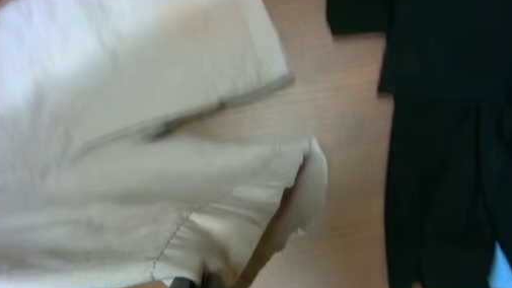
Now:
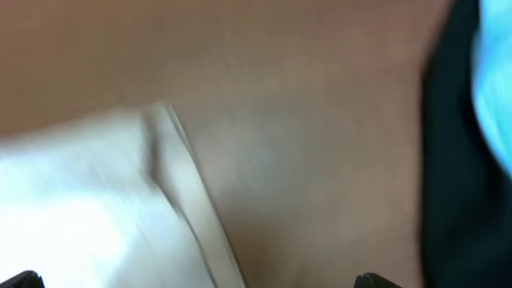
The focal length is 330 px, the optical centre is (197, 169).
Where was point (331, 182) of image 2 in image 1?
out of view
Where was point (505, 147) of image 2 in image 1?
out of view
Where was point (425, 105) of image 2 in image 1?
out of view
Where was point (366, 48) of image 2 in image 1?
out of view
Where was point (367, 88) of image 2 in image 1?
out of view
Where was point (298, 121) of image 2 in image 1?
out of view
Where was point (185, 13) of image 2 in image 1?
out of view
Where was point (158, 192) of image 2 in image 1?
out of view
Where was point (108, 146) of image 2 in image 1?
out of view
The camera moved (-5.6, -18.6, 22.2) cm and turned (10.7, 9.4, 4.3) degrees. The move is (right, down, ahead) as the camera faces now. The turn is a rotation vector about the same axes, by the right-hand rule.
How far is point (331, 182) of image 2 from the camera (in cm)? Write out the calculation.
Same point in image 1: out of view, so can't triangulate
Depth: about 18.7 cm
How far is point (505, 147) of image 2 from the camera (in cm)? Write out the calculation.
Same point in image 1: out of view, so can't triangulate
Depth: about 16.5 cm
